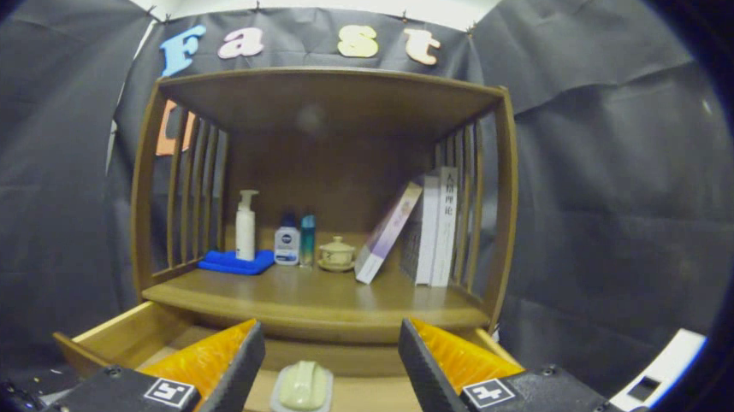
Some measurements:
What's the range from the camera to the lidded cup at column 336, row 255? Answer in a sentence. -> In this image, the depth of the lidded cup at column 336, row 255 is roughly 0.593 meters.
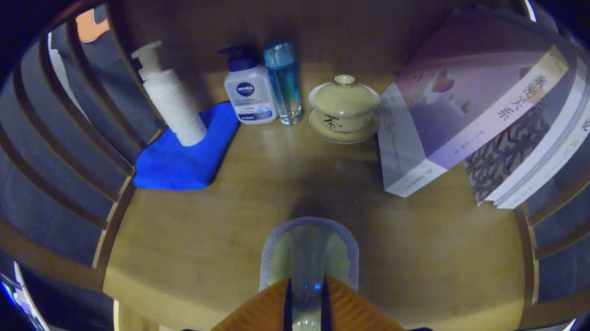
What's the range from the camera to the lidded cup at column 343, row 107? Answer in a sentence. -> In this image, the depth of the lidded cup at column 343, row 107 is roughly 0.218 meters.
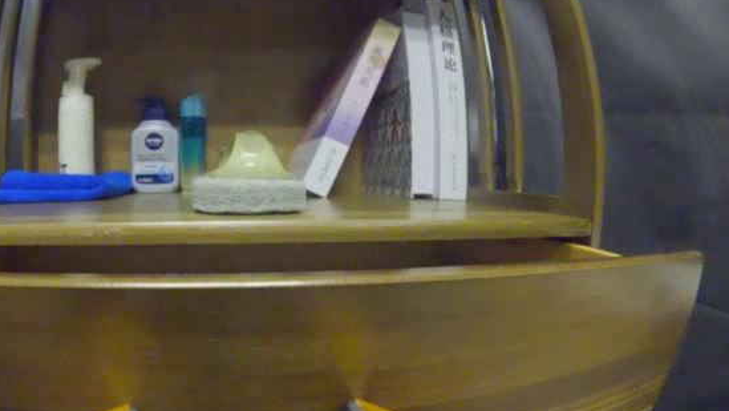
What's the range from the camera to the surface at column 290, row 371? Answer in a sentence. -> In this image, the depth of the surface at column 290, row 371 is roughly 0.134 meters.
